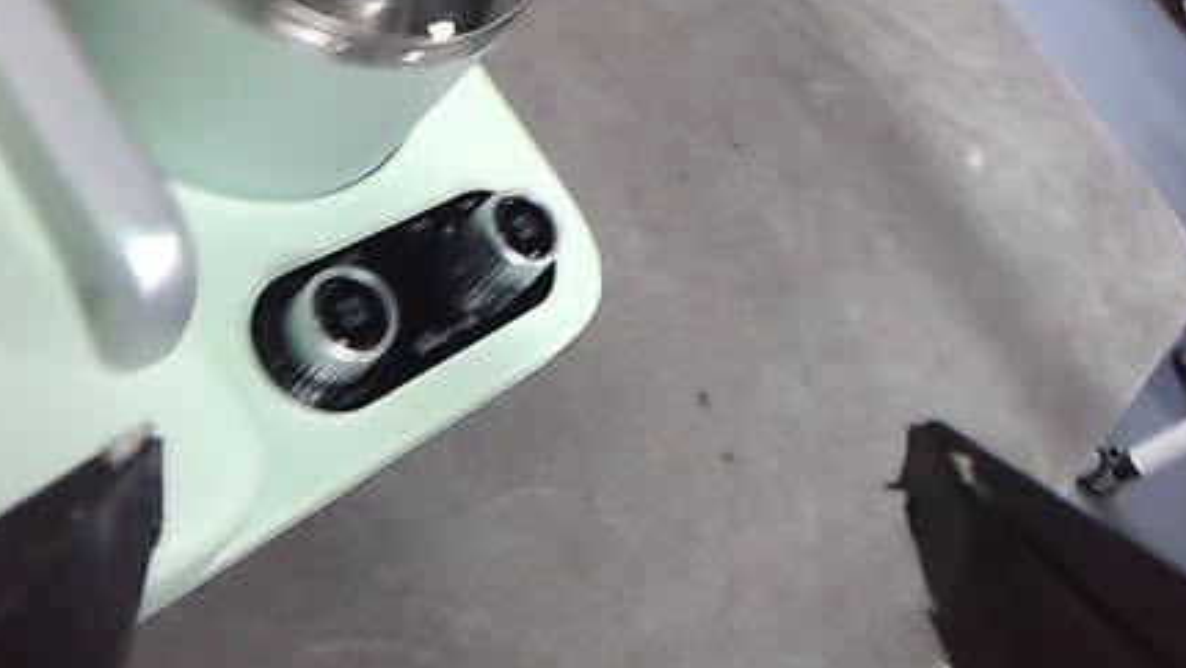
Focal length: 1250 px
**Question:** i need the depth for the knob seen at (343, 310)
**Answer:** 39.1 centimeters.

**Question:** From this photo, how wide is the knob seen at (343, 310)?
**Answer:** 3.9 centimeters.

